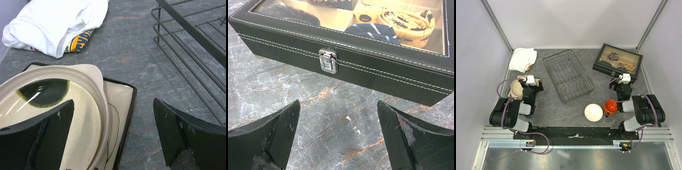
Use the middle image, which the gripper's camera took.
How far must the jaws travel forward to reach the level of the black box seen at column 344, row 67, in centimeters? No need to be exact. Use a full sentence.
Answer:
The fingertips would draw even with the black box seen at column 344, row 67 after a forward move of 7 cm.
